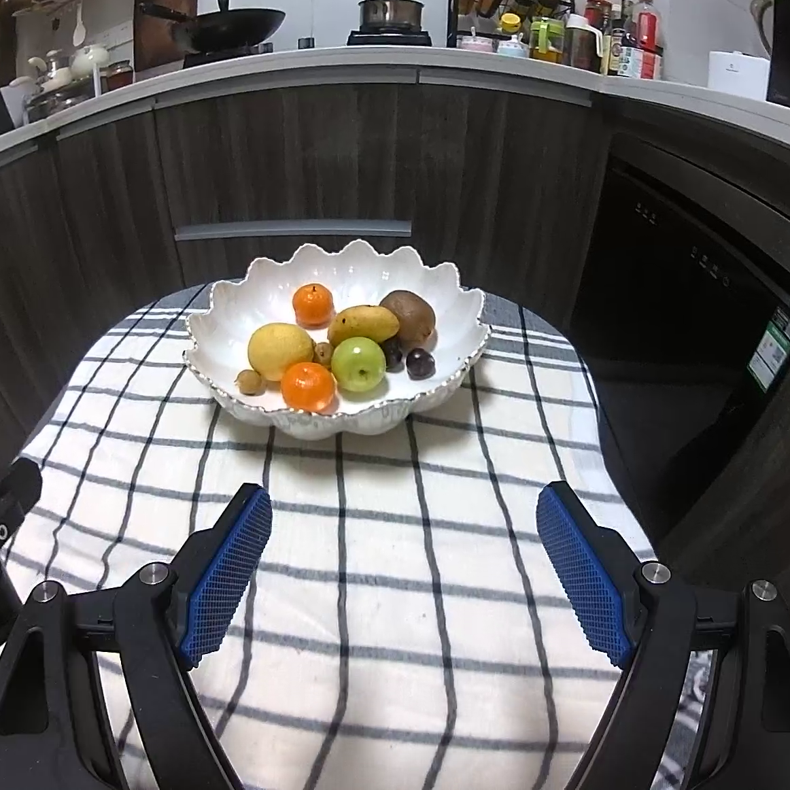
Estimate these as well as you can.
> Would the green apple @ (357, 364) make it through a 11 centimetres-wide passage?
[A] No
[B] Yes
B
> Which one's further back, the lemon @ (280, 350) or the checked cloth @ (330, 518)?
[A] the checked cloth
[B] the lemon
B
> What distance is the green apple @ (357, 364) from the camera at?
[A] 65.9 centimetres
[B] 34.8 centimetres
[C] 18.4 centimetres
B
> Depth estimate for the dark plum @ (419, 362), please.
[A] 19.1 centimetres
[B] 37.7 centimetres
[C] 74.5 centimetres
B
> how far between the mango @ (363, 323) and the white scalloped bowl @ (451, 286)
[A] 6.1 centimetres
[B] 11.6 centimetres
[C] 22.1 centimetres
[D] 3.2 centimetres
B
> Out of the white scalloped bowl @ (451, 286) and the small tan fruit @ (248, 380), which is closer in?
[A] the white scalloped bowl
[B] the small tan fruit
B
